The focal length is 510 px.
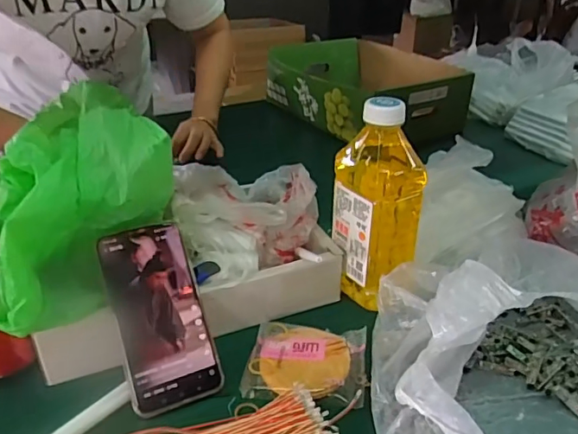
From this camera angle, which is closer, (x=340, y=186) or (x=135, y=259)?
(x=135, y=259)

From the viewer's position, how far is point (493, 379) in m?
0.47

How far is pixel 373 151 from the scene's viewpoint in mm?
506

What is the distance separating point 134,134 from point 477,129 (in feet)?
2.98

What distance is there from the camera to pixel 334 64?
4.288 feet

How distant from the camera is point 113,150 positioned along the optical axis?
0.40 meters

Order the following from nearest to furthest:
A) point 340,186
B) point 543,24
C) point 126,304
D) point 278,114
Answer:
point 126,304
point 340,186
point 278,114
point 543,24

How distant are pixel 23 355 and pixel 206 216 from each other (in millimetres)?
212

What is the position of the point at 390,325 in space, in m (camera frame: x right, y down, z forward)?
(0.104, 0.111, 0.518)

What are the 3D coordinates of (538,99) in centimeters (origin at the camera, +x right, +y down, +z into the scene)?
(51.8, -24.3, 103.3)

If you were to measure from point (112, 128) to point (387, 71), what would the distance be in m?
0.99

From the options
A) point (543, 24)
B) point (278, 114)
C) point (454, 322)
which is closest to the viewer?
point (454, 322)

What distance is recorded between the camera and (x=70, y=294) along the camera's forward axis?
1.504 ft

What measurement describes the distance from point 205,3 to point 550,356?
856 mm

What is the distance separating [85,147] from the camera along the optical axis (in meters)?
0.40

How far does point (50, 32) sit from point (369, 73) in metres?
0.76

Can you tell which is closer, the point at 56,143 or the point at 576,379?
the point at 56,143

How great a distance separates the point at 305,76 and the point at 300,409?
30.17 inches

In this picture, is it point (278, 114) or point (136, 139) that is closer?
point (136, 139)

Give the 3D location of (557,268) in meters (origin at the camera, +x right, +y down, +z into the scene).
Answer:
(0.257, 0.049, 0.476)

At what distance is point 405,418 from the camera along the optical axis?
0.41m

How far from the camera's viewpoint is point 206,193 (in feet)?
1.86

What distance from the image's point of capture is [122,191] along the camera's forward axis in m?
0.41
